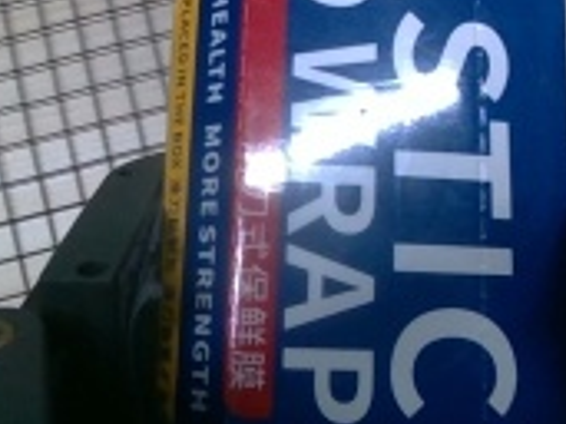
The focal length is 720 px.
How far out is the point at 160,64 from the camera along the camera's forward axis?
0.26 m

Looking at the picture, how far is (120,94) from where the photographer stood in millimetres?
261

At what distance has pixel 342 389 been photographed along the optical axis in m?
0.08

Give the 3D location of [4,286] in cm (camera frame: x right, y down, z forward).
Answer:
(-9.8, 2.6, 25.7)

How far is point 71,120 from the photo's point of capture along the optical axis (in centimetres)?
26.0

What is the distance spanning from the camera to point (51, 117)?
259 millimetres

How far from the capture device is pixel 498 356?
0.259ft

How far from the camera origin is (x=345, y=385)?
0.08 meters

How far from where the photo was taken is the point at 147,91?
0.857 ft

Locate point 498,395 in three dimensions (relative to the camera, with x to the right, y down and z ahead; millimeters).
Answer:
(23, 20, 78)
